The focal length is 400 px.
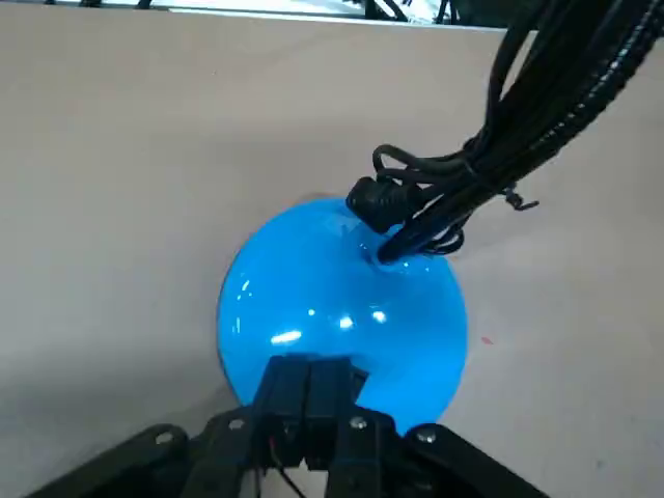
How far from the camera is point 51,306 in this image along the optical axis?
0.621ft

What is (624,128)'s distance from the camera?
1.116 feet

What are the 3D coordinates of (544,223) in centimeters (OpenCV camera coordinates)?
(15.0, -2.1, 28.7)

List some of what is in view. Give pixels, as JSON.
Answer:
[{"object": "black cord", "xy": [467, 166]}]

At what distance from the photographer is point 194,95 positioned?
0.786ft

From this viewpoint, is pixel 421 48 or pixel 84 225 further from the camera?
pixel 421 48

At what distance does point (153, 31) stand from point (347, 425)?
0.256m

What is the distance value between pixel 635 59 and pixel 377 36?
0.227 metres

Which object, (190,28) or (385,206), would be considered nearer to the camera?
(385,206)

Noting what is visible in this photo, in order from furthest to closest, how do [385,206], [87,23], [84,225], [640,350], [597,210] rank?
[597,210] → [640,350] → [87,23] → [84,225] → [385,206]

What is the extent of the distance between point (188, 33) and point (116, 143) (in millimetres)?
88

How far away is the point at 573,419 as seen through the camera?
24.9 cm

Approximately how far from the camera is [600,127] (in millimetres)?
332

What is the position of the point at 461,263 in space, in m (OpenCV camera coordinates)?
(0.081, 0.006, 0.258)

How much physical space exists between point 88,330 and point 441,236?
0.175 meters

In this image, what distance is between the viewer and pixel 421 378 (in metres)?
0.218

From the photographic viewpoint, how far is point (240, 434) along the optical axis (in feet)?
0.313

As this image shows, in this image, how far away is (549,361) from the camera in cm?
25.6
